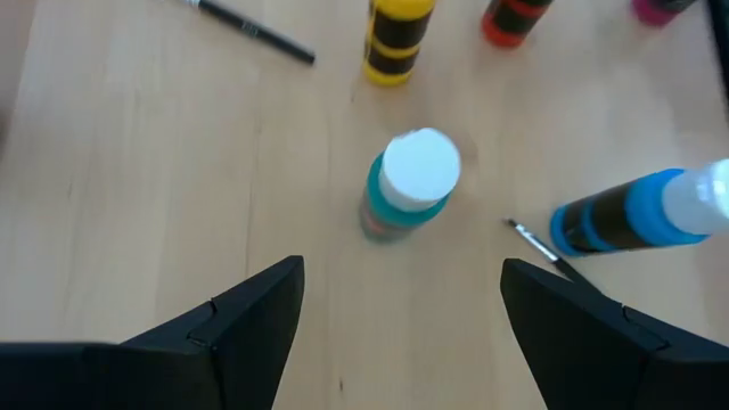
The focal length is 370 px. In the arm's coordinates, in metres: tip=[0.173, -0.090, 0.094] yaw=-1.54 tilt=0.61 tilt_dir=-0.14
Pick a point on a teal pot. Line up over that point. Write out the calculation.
Teal pot: pixel (412, 188)
Spot straight below the gripper: (364, 287)
Gap right in the image ~ 0.006 m
Gap up in the image ~ 0.029 m
Image right, in the arm's axes = (cos(yaw), sin(yaw)) = (cos(-1.54), sin(-1.54)) = (0.031, -1.000)
Image up, in the arm's axes = (-sin(yaw), cos(yaw)) = (1.000, 0.031)
Move = gap right * image right + gap up * image up = 0.006 * (0.031, -1.000) + 0.029 * (1.000, 0.031) = (0.029, -0.005) m
New position = tip + move = (0.173, -0.090) + (0.029, -0.005) = (0.202, -0.095) m
Length of the move = sqrt(0.029**2 + (-0.005)**2) = 0.029 m
Lined up before the move (within 0.02 m)? 0.029 >= 0.02, so no
